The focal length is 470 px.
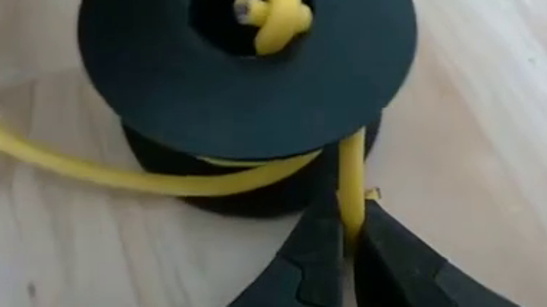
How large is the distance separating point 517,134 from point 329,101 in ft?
0.214

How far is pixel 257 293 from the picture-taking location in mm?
64

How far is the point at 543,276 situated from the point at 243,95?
0.273 ft

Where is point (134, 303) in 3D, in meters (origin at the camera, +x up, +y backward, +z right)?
(-0.032, -0.101, -0.029)

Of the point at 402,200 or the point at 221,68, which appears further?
the point at 402,200

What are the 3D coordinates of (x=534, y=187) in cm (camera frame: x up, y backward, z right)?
(-0.9, -11.6, 6.7)

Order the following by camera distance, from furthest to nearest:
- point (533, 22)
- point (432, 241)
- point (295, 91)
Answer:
point (533, 22) → point (432, 241) → point (295, 91)

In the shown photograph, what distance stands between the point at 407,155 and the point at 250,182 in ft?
0.135

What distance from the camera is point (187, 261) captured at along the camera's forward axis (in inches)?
4.11

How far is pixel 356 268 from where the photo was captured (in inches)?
3.57

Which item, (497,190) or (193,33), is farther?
(497,190)

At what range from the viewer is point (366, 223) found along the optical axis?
9.0 cm

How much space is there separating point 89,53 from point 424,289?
72mm

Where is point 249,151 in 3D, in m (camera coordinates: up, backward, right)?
(0.000, -0.083, -0.004)

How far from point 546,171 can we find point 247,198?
7.8cm

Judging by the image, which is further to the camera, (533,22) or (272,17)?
(533,22)

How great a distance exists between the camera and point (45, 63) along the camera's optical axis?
0.395ft

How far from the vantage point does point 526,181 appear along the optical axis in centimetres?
11.6

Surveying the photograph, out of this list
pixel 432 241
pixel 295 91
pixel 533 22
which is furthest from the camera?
pixel 533 22

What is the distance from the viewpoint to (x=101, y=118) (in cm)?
11.6

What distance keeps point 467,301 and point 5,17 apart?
0.128 m

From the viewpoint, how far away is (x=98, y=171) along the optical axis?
0.350 feet

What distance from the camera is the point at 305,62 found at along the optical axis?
0.090m
